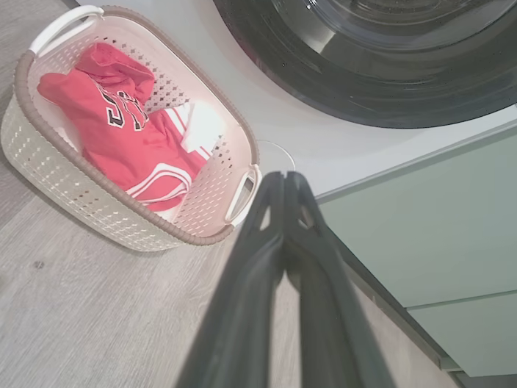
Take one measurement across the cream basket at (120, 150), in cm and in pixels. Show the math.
Actual size ~ 26.7 cm
Opposite edges: (67, 211), (194, 66)
Size in the image = sqrt((194 - 67)**2 + (211 - 66)**2) = 193 px
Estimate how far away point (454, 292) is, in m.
0.858
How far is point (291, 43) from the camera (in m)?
0.488
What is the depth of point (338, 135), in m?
0.613
